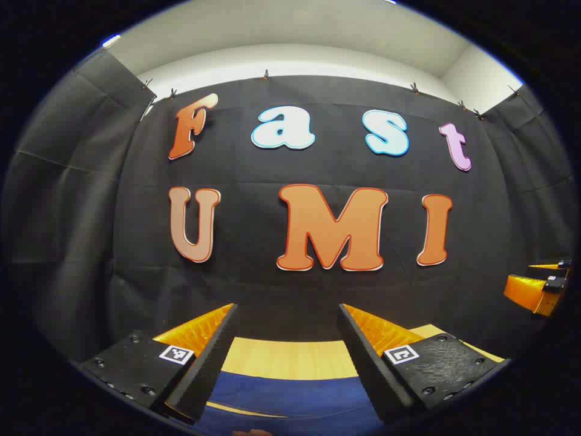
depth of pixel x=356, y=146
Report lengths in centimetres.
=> about 69.7 centimetres
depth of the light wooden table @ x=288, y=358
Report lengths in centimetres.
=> about 55.8 centimetres
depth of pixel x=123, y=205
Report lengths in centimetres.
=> about 65.9 centimetres
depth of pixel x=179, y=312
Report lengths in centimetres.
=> about 69.9 centimetres
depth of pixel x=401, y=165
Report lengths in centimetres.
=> about 68.9 centimetres
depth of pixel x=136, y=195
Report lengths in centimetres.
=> about 70.3 centimetres
